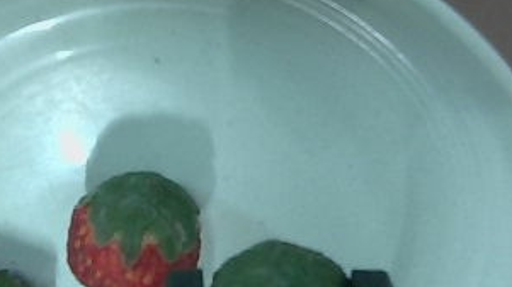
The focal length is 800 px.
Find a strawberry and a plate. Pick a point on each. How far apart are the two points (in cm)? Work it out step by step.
Strawberry: at (135, 233), depth ~ 17.4 cm
Plate: at (41, 51), depth ~ 17.4 cm
Difference across the image ~ 4.5 cm
Depth difference = 17.4 - 17.4 = 0.0 cm
Total distance = sqrt(difference across the image**2 + depth difference**2) = sqrt(4.5**2 + 0.0**2) = 4.5 cm
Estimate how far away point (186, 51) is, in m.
0.176
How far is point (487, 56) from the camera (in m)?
0.158
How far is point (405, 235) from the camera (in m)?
0.203
